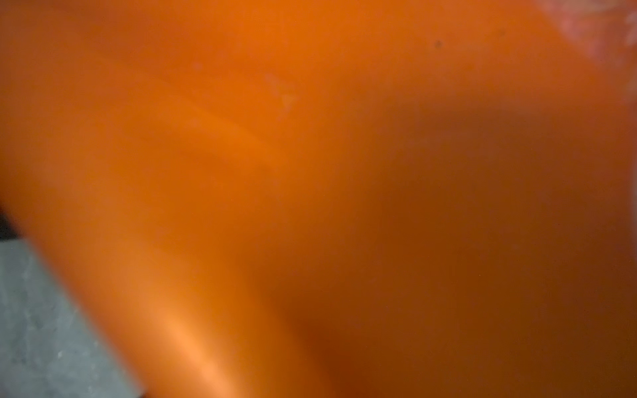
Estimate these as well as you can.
I'd like the distance from the camera to point (121, 374). (in inches) A rough figure will do. Leave out the unit.
=> 4
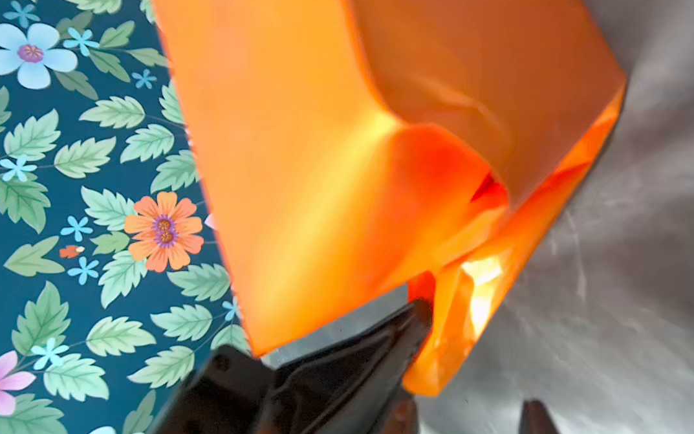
I'd like the distance from the camera to point (502, 246). (in inches) A rough figure will do. Leave out the unit.
=> 5
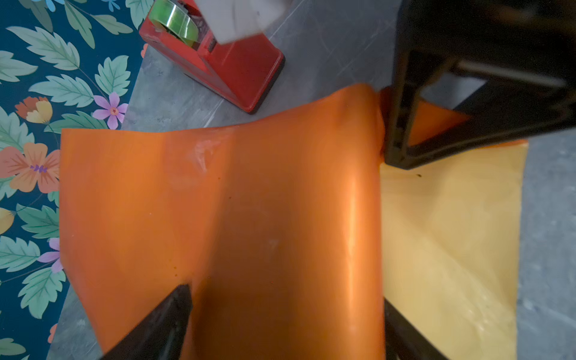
I'd like the distance from the camera to point (478, 144). (in inches) A rough figure will do. Leave out the unit.
=> 3
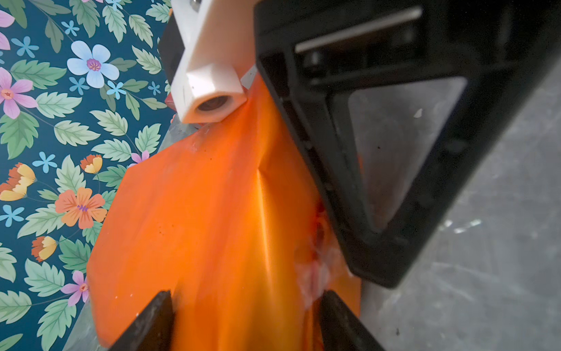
I'd like the distance from the camera to point (286, 261). (in inches) A rough figure will do. Leave out the unit.
=> 3
